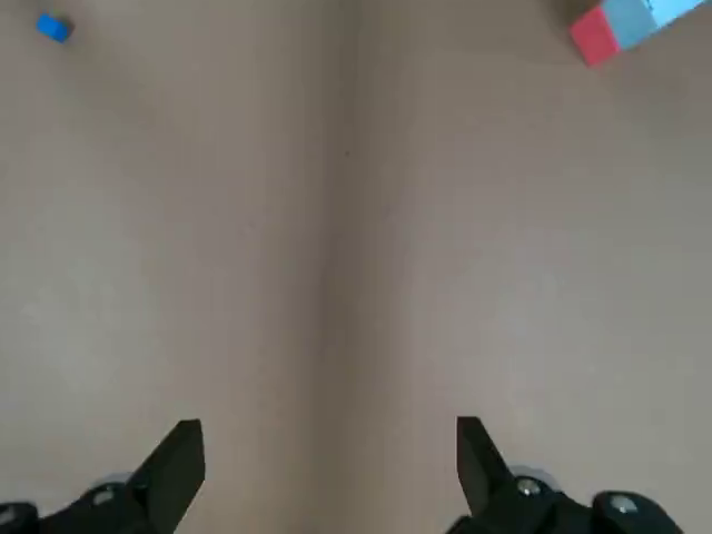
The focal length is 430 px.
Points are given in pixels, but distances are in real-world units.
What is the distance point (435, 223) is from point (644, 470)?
470 mm

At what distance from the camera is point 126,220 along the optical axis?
0.576 m

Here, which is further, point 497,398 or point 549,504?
point 497,398

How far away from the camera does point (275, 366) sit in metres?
0.595

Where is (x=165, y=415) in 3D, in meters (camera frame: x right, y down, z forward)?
(-0.269, 0.205, 0.599)

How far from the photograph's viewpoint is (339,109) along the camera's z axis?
0.560 m

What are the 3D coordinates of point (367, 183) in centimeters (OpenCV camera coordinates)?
(1.4, -11.4, 57.4)

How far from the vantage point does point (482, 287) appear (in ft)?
1.946

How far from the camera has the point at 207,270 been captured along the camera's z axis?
1.911 feet

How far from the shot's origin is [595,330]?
23.76 inches

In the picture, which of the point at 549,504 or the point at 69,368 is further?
the point at 69,368

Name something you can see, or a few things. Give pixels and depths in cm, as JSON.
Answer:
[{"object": "blue cube", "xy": [53, 27], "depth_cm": 51.4}]

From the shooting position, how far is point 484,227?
584 mm

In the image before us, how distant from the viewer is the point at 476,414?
0.610 metres

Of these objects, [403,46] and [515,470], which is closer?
[403,46]

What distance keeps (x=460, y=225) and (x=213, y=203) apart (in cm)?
33.2

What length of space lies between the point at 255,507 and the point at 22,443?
1.106 feet

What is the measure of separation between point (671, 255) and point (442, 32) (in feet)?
1.436
